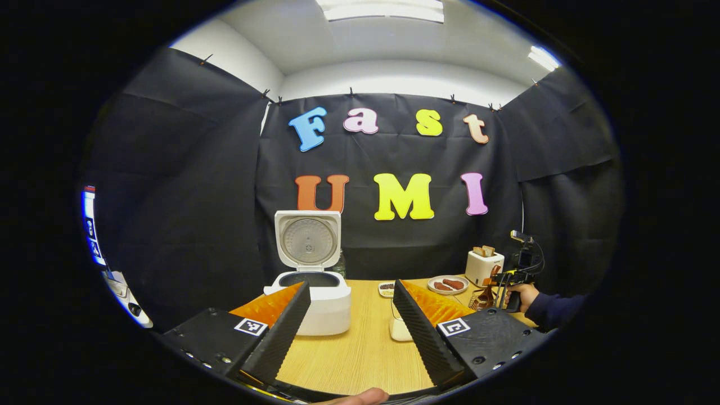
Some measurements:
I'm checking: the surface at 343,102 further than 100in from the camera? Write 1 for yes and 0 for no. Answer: 0
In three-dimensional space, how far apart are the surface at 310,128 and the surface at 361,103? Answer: 39.2cm
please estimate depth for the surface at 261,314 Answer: 7.9cm
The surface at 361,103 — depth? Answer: 102.4cm
